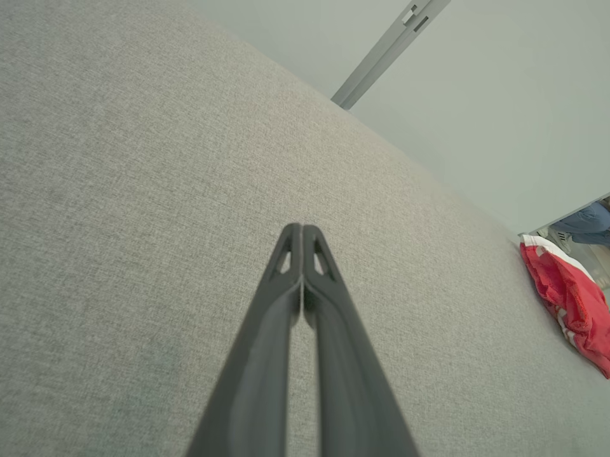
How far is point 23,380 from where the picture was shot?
11.6cm

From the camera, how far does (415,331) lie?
0.858ft

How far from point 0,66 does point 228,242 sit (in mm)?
174

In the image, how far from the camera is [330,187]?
0.950 feet

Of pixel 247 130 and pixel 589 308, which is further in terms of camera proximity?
pixel 589 308

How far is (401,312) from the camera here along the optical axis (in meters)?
0.261

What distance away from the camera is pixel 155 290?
160 mm

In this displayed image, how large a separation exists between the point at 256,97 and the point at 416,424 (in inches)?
12.08

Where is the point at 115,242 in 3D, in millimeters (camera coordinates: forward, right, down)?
(158, -100, 7)

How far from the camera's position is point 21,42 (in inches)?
7.14

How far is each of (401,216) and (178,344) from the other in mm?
262

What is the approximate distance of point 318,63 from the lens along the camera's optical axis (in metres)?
0.650

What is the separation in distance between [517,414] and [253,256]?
297 mm

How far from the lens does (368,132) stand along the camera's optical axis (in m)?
0.433

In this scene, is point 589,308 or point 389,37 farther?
point 389,37

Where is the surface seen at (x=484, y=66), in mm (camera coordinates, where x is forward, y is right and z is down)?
(686, 400, -362)

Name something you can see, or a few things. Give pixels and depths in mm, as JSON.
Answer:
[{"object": "red garment", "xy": [574, 305], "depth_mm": 453}]

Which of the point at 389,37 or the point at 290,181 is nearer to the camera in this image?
the point at 290,181
